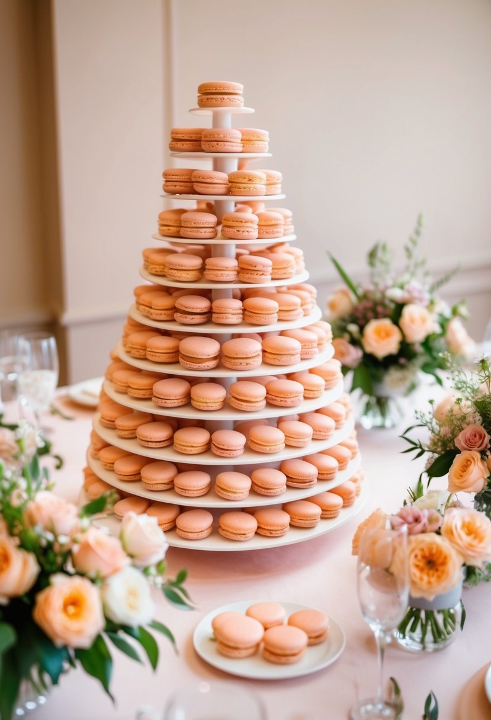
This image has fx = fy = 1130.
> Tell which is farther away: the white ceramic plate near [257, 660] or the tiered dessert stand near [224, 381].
The tiered dessert stand
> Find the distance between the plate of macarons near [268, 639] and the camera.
~1.15 metres
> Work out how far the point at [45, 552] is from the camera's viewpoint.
~1.05 metres
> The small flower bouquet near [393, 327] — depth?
~1.71 metres
